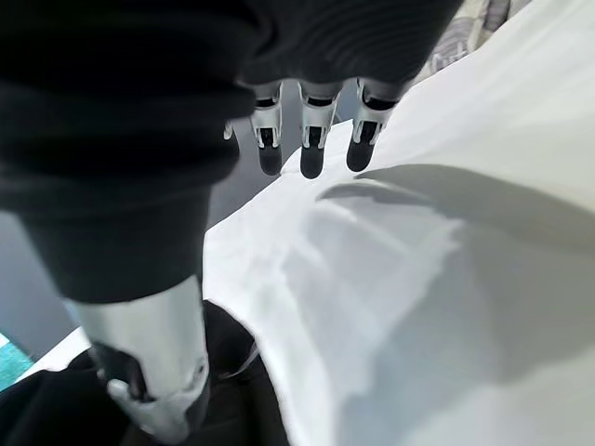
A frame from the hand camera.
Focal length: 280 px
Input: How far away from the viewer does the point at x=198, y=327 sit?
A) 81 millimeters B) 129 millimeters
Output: A)
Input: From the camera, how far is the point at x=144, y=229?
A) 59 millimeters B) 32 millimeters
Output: A)
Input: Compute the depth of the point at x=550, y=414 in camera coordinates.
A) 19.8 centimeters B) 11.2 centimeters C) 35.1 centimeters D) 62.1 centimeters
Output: B)
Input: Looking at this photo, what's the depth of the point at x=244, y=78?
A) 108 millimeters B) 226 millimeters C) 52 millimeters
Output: A)
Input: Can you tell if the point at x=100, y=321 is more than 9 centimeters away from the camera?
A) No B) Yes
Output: A)
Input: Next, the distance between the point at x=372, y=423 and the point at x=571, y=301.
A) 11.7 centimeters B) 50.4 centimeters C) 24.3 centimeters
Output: A)
